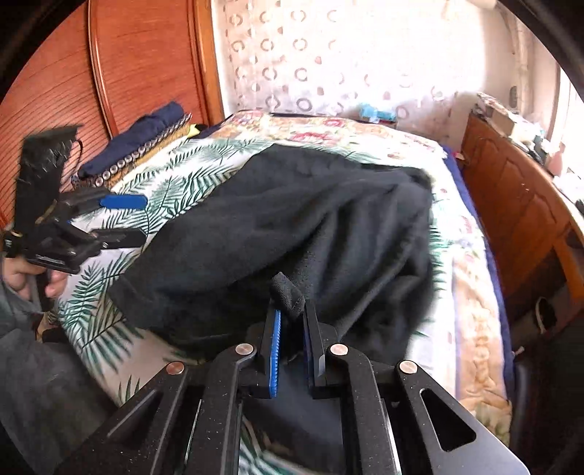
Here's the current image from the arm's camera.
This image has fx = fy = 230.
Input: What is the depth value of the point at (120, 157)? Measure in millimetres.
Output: 413
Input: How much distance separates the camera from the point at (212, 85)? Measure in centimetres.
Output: 175.7
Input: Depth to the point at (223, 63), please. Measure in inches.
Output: 66.6
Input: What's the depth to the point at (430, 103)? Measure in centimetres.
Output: 132.0
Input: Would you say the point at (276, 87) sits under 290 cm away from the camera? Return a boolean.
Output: True
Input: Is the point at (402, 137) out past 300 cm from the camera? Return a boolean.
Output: False
